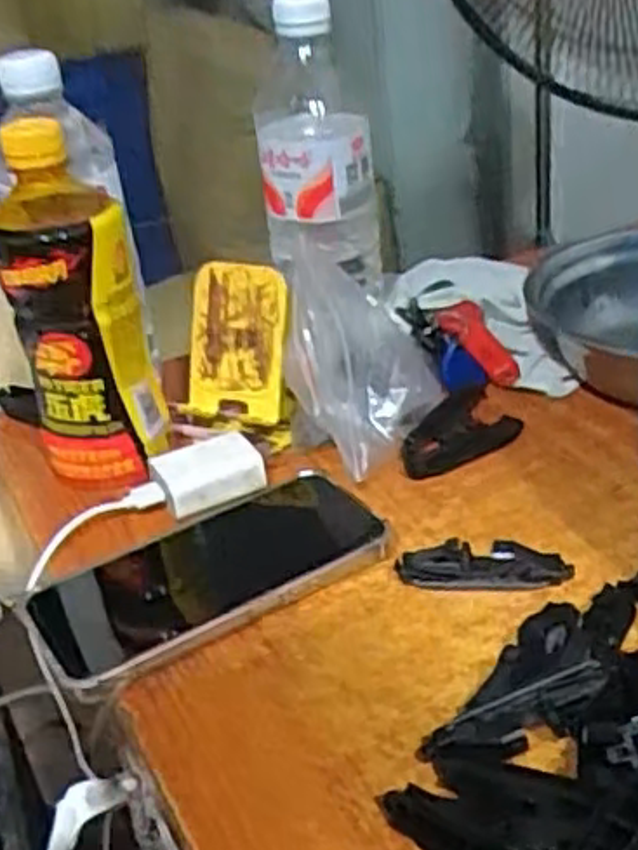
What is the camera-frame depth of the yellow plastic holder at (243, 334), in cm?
59.9
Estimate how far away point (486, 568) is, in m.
0.470
